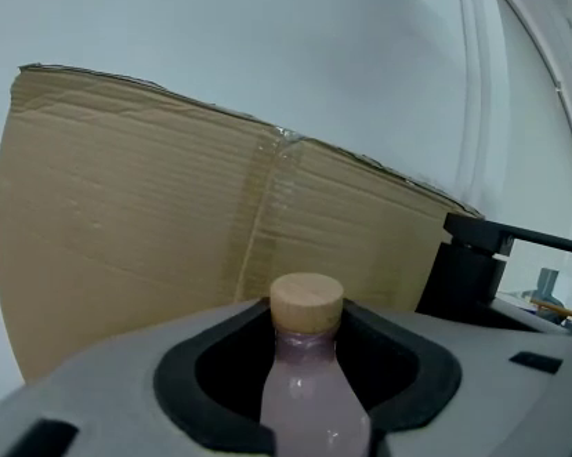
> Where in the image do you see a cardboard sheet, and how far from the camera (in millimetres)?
(137, 192), 151 millimetres
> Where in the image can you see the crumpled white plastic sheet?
crumpled white plastic sheet not visible
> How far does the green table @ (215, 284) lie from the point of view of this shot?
not in view
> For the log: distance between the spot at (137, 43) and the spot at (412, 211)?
approx. 335 millimetres
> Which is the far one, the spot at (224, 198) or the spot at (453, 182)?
the spot at (453, 182)
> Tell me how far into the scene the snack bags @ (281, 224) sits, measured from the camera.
can't see any snack bags
